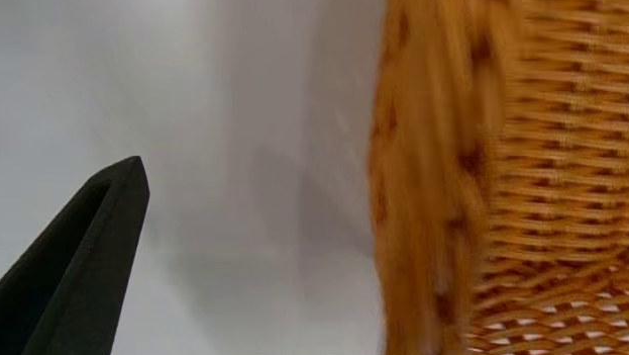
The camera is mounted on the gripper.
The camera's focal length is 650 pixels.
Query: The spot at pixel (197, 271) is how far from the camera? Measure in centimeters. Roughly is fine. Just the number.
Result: 19
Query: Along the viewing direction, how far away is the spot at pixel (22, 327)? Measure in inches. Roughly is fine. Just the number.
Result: 3
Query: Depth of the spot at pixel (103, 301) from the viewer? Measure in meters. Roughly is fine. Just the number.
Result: 0.10
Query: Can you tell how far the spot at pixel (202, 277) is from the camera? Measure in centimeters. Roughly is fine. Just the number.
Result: 19
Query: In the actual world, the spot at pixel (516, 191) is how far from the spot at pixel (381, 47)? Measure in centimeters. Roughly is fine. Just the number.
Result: 6
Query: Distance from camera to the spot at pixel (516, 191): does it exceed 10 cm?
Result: Yes
